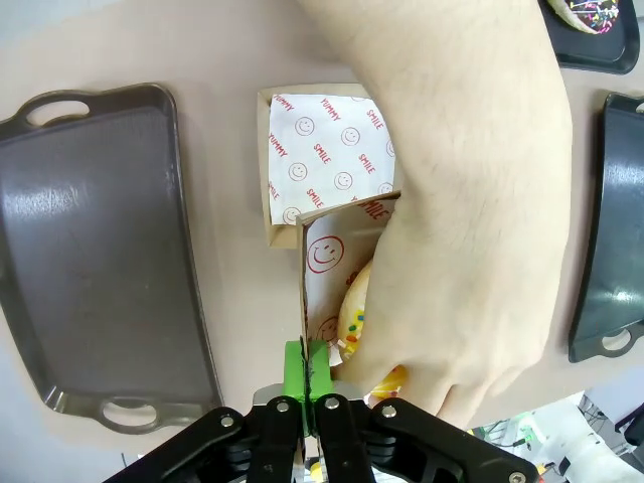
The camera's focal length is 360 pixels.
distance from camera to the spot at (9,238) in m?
0.329 m
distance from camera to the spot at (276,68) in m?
0.315 m
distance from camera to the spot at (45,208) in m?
0.326 m
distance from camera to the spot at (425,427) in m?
0.093 m
